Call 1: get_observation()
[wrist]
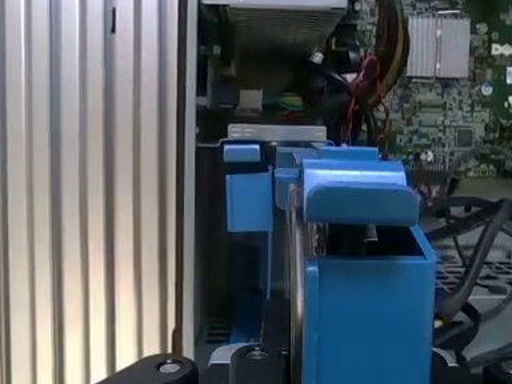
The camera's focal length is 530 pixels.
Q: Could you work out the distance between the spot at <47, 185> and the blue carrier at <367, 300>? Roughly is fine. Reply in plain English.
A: 34 cm or so.
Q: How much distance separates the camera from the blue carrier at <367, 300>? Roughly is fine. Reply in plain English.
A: 9 cm or so.
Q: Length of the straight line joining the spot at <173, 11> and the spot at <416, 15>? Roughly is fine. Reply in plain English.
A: I'd say 17 cm.
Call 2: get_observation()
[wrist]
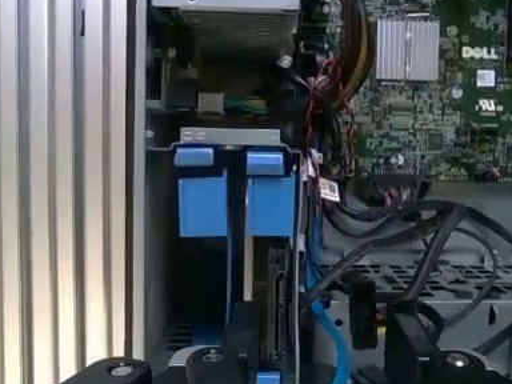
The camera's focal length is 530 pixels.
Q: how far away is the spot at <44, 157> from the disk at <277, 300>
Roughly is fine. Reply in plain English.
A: Around 22 cm, point to point.
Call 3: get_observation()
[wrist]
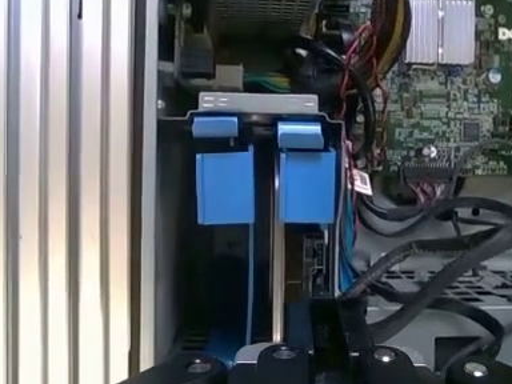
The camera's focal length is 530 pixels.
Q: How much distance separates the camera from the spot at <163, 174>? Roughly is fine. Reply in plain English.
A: Depth: 19 cm.
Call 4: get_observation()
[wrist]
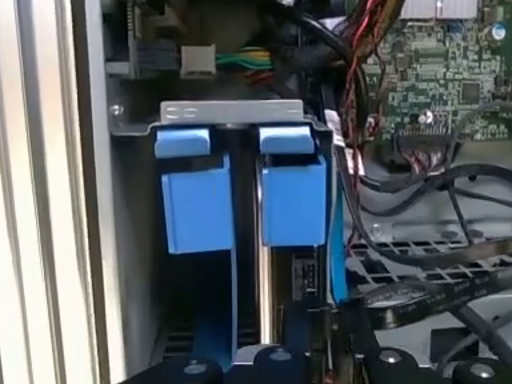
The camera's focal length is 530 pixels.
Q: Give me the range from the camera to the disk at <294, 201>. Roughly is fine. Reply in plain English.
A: The camera is 17 cm from the disk at <294, 201>.
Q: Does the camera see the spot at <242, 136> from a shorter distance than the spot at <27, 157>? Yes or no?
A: yes
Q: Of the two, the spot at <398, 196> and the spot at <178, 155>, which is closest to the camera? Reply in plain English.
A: The spot at <178, 155>, it seems.
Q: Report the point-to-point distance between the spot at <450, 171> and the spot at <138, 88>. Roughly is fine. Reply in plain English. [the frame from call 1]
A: Approximately 23 cm.
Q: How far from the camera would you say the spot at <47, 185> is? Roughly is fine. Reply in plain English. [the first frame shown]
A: Maybe 38 cm.
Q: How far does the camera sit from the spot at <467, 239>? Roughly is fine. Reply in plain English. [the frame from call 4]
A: 31 cm, roughly.
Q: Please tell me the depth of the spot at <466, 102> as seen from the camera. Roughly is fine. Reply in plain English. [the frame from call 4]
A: Maybe 30 cm.
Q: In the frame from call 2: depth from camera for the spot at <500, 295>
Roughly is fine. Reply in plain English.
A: Around 31 cm.
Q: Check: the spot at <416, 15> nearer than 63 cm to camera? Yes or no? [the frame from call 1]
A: yes
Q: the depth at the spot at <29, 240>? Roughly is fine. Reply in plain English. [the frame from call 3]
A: Maybe 34 cm.
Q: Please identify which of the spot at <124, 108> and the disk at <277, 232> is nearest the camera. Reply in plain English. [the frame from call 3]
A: It looks like the disk at <277, 232> is nearer.
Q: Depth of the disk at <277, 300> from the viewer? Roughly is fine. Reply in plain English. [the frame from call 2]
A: Depth: 25 cm.
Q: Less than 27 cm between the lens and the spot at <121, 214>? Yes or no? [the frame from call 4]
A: yes
